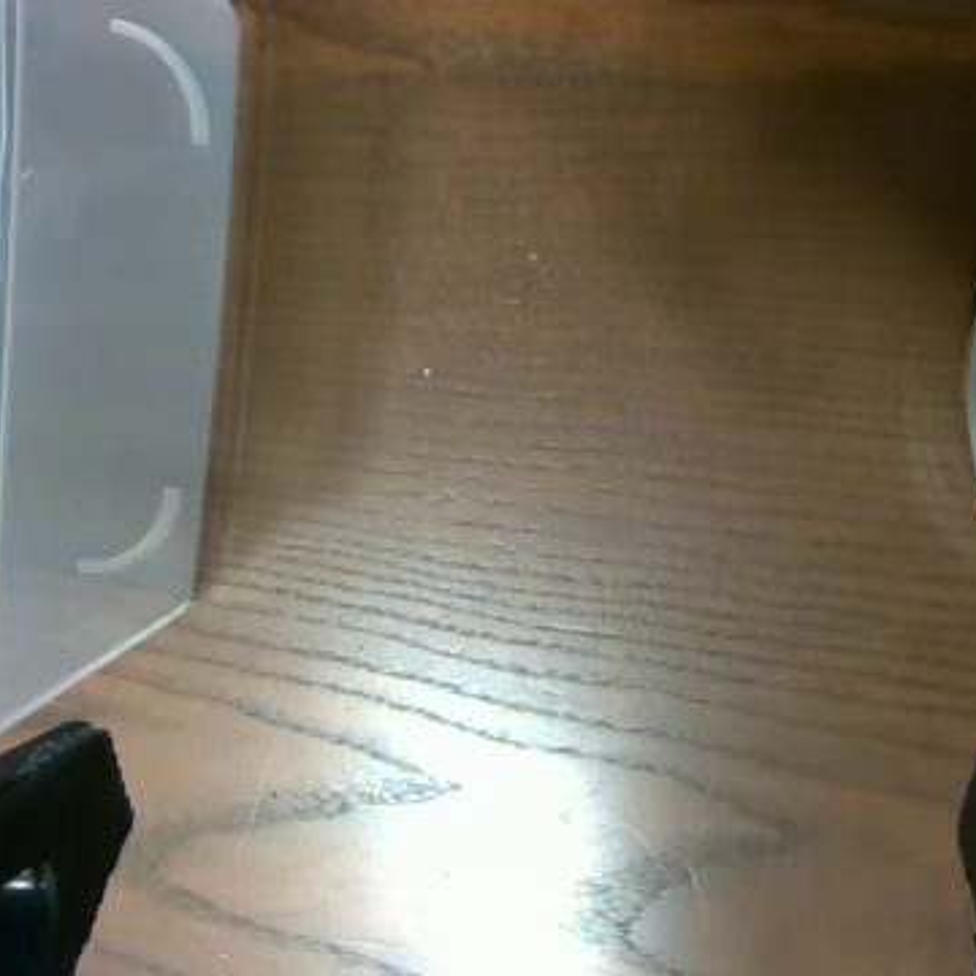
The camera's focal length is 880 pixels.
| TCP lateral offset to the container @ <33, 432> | 13.8cm to the left |
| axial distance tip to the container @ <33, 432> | 15.4cm |
